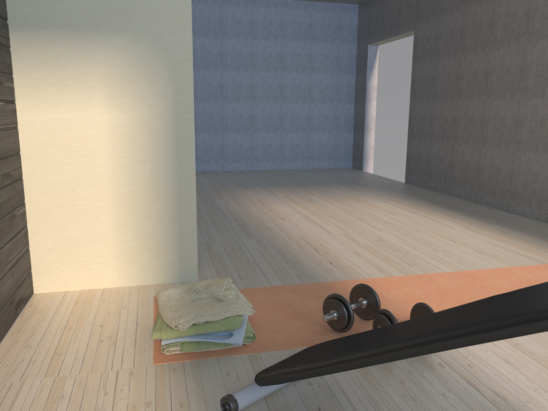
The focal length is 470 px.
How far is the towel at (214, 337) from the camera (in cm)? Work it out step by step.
Edge pixels: (161, 344), (248, 318)
Physical size ≈ 39.9 cm
Size in pixels = √((248 - 161)² + (344 - 318)²) = 91 px
Distance from the camera = focal length · physical size / size in pixels = 470 · 39.9 / 91 = 206.1 cm
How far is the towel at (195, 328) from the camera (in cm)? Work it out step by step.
Edge pixels: (154, 324), (239, 327)
Physical size ≈ 37.1 cm
Size in pixels = √((239 - 154)² + (327 - 324)²) = 85 px
Distance from the camera = focal length · physical size / size in pixels = 470 · 37.1 / 85 = 205.1 cm
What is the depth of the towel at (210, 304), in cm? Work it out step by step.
Edge pixels: (160, 315), (243, 296)
Physical size ≈ 37.3 cm
Size in pixels = √((243 - 160)² + (315 - 296)²) = 85 px
Distance from the camera = focal length · physical size / size in pixels = 470 · 37.3 / 85 = 206.2 cm
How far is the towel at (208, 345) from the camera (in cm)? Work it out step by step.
Edge pixels: (166, 354), (253, 331)
Physical size ≈ 40.3 cm
Size in pixels = √((253 - 166)² + (354 - 331)²) = 90 px
Distance from the camera = focal length · physical size / size in pixels = 470 · 40.3 / 90 = 210.5 cm
